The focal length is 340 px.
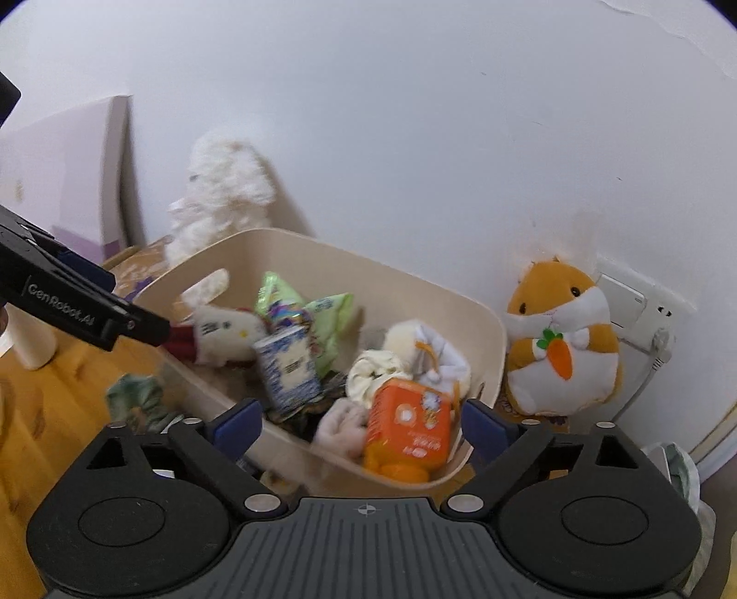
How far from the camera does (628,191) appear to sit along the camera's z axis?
0.271 m

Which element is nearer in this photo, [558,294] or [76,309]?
[76,309]

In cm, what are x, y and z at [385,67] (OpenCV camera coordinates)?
(2.1, -28.0, 30.1)

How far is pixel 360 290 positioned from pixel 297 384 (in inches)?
4.97

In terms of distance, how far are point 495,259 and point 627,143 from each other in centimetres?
21.5

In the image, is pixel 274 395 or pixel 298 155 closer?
pixel 274 395

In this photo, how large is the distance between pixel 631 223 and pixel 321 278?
0.361m

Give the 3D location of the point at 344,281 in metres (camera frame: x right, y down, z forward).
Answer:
(-0.023, -0.045, 0.368)

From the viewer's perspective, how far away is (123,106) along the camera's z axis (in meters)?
0.431

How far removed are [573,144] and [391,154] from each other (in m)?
0.206

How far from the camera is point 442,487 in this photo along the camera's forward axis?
6.94 inches

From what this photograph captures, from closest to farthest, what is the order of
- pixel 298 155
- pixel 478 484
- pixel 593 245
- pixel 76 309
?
pixel 478 484 < pixel 76 309 < pixel 593 245 < pixel 298 155

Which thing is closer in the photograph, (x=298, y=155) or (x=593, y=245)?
(x=593, y=245)

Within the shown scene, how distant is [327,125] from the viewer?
36.5 centimetres

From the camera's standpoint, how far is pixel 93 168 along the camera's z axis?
46.4 centimetres

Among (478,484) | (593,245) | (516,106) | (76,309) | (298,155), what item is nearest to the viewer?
(478,484)

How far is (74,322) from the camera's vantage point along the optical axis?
0.106 m

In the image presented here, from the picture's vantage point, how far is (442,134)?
327mm

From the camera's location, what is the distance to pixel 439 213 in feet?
1.252

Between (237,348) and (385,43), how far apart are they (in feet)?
1.149

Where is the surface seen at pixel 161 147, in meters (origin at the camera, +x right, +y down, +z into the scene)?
(-0.361, -0.312, 0.473)

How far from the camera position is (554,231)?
0.336 meters

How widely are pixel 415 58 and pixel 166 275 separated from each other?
338mm
